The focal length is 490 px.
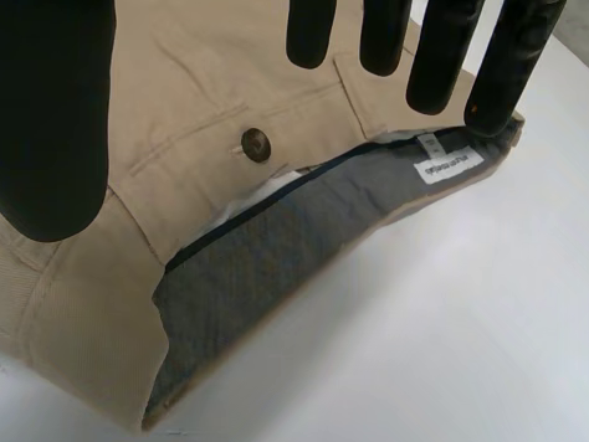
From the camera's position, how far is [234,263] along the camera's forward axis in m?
0.224

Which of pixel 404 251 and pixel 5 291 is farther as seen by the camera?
pixel 404 251

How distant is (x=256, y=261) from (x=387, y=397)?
0.085m

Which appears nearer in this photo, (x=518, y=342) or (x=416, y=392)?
(x=416, y=392)

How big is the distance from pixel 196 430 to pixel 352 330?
3.33 inches

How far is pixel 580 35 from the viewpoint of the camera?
0.645 metres

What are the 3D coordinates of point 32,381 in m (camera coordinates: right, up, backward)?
(-0.089, -0.054, -0.169)

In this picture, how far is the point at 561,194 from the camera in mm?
395

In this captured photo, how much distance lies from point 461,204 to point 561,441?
147mm

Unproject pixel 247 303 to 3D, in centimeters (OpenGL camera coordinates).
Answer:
(-2.0, -3.6, -21.7)

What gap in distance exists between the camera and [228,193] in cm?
24.5

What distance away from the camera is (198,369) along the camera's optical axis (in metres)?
0.193

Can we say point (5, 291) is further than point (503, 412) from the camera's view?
No

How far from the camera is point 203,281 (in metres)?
0.214

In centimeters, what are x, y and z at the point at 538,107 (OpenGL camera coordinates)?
(24.4, 11.4, -47.8)

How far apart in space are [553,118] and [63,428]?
49.1 cm

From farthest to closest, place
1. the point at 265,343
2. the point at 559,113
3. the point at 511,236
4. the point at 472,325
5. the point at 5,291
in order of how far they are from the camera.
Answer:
the point at 559,113
the point at 511,236
the point at 472,325
the point at 265,343
the point at 5,291

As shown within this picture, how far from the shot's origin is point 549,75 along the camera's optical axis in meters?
0.553

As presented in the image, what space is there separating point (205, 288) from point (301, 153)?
103 millimetres

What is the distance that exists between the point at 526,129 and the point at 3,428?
1.421ft

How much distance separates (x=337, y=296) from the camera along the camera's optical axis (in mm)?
241

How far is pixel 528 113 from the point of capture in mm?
457

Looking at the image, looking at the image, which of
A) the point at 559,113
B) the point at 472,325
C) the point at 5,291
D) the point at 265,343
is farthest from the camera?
the point at 559,113
